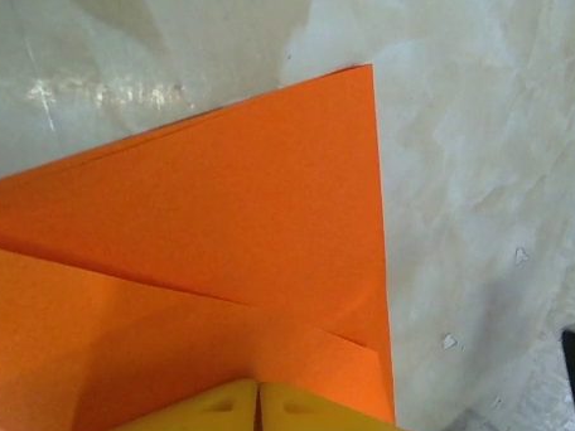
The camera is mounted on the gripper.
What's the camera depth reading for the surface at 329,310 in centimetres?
Maybe 10.3 cm.
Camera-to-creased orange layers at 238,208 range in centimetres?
Depth: 7.8 cm.
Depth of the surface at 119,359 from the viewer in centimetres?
It's 6.9 cm away.
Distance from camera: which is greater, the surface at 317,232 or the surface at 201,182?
The more distant is the surface at 317,232.
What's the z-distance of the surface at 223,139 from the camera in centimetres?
Maybe 7.3 cm.
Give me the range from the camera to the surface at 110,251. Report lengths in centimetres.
6.4 cm.
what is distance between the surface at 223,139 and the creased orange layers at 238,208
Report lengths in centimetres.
It's about 1.2 cm.
